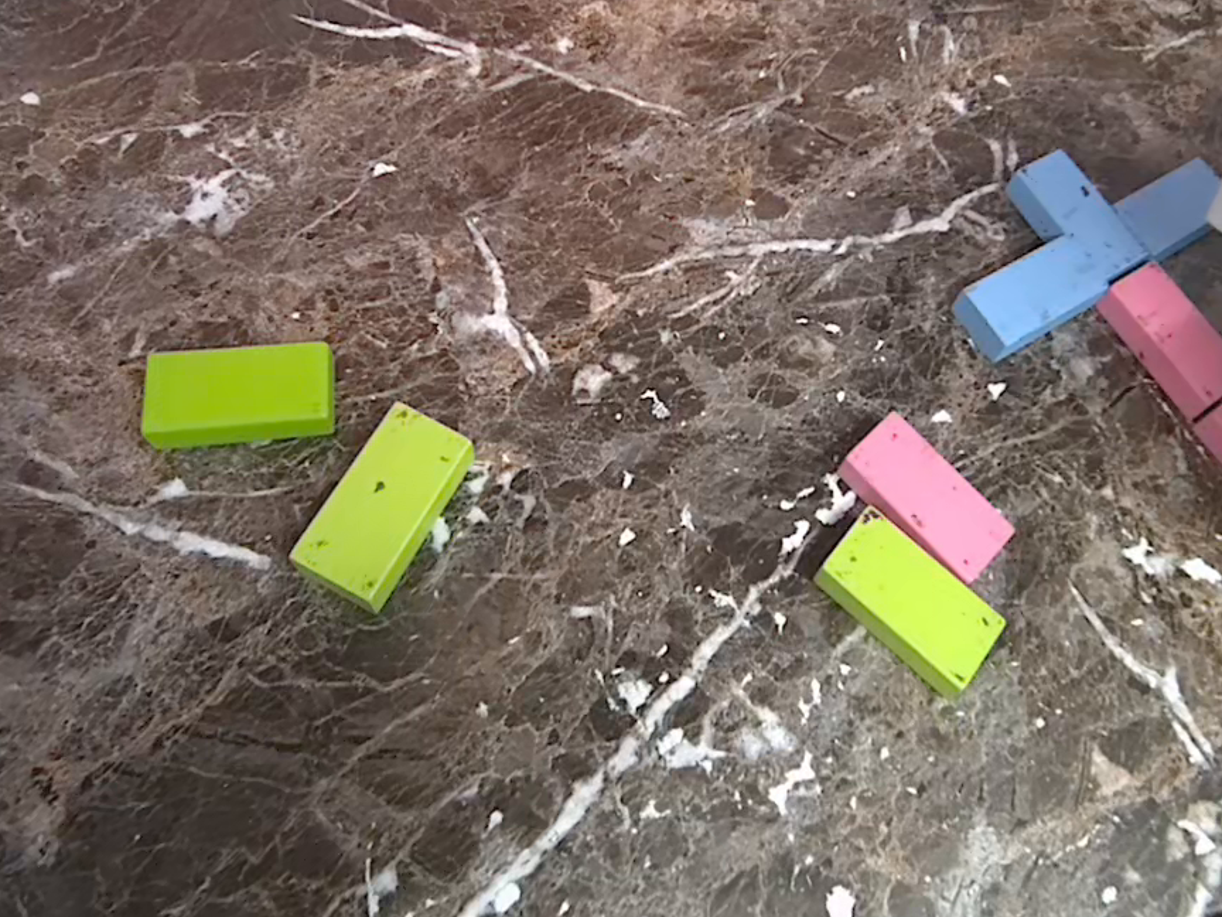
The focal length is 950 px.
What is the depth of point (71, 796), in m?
0.276
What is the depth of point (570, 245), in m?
0.384
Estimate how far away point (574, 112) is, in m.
0.413
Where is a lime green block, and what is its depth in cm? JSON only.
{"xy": [879, 575], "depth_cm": 32.8}
